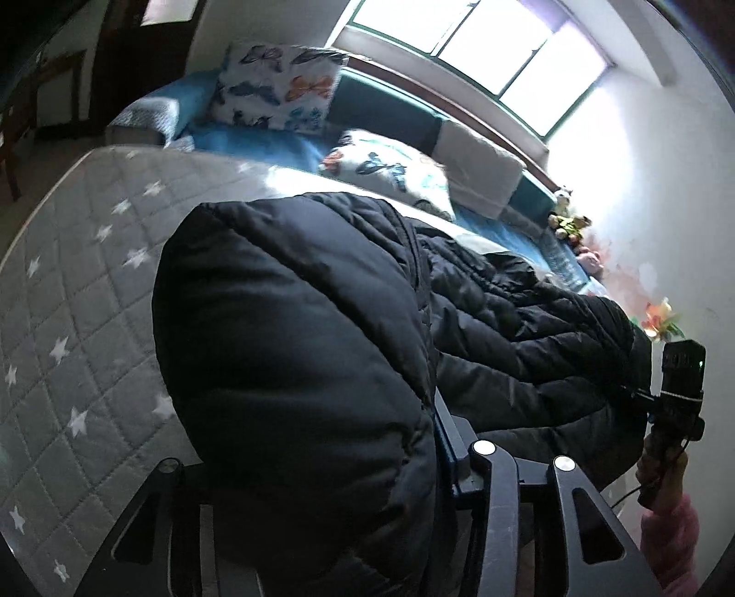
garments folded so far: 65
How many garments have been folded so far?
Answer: 65 garments have been folded so far.
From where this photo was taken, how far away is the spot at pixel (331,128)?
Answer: 48.6 in
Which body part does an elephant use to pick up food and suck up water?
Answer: An elephant uses its trunk.
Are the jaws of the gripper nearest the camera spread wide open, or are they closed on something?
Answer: They look closed on part of the dark quilted fabric.
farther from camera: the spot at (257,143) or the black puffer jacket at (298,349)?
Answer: the spot at (257,143)
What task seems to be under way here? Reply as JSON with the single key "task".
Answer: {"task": "handling a black puffer jacket with two grippers, perhaps to fold it or lay it out"}
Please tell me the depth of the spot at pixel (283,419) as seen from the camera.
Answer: 2.3 in
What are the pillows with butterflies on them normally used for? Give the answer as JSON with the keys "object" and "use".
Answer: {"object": "butterfly-patterned pillow", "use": "resting or leaning on for comfort, and decorating a seat"}
